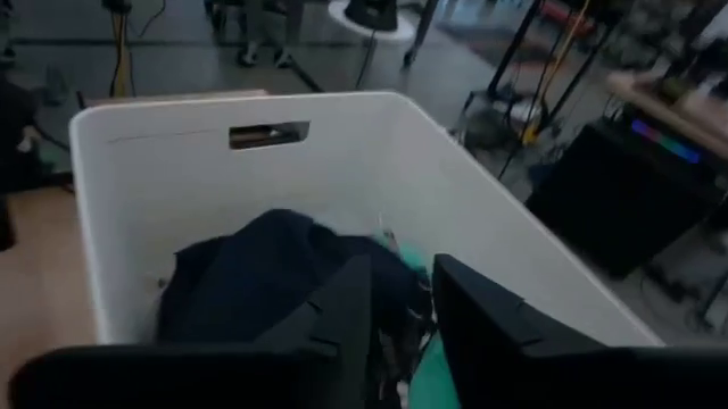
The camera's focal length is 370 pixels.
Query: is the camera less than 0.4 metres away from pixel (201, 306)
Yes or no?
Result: yes
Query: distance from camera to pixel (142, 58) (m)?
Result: 2.16
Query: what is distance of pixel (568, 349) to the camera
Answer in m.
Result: 0.06
